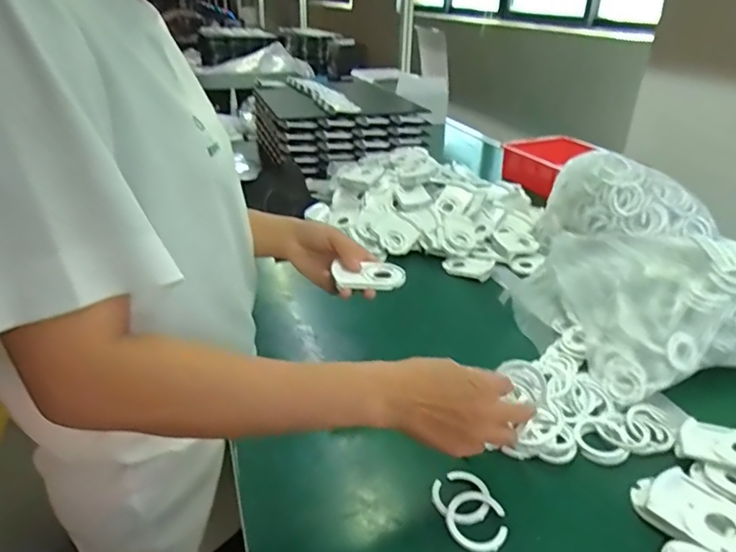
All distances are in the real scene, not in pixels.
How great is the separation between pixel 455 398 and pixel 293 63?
100.53 inches

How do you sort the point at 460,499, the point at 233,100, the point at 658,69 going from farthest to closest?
the point at 233,100, the point at 658,69, the point at 460,499

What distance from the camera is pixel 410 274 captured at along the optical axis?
942 millimetres

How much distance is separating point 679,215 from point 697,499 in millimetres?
528

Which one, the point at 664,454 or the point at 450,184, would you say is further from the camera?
the point at 450,184

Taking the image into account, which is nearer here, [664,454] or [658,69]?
[664,454]

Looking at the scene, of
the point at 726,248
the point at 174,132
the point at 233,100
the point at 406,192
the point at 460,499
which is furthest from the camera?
the point at 233,100

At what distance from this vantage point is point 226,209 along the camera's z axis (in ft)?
1.663

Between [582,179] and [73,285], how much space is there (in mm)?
777

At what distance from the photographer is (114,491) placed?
50.3cm

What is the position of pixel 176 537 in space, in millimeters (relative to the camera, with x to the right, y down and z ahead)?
(-197, 269, 542)

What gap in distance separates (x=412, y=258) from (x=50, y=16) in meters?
0.702

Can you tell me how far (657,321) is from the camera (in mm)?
644

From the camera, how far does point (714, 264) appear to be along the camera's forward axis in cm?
64.2

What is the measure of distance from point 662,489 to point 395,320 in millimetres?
520

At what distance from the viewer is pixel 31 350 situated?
33.0cm

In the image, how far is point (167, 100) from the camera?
1.301 feet

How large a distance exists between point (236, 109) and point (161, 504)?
1.617m

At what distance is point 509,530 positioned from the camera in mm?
456

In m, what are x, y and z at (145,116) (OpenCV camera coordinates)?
(-0.160, -0.115, 0.379)

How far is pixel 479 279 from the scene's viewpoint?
0.884m

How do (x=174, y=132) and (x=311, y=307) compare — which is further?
(x=311, y=307)

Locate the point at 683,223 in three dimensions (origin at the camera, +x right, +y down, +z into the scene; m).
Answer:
(0.506, -0.084, 0.846)
